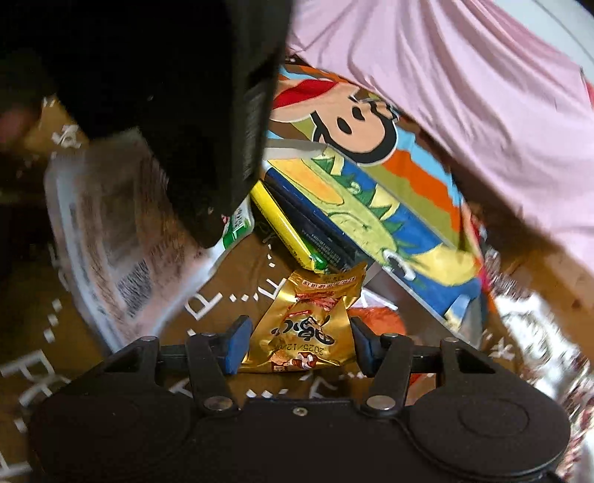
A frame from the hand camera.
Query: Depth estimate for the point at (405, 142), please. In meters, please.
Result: 0.583 meters
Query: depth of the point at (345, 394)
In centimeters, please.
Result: 13.6 centimeters
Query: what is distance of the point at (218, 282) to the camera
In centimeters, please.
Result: 16.1 centimeters
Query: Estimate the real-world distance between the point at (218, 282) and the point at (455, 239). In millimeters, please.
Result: 478 millimeters
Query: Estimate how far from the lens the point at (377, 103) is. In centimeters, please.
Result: 62.2 centimeters
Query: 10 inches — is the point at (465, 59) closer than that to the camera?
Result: nope
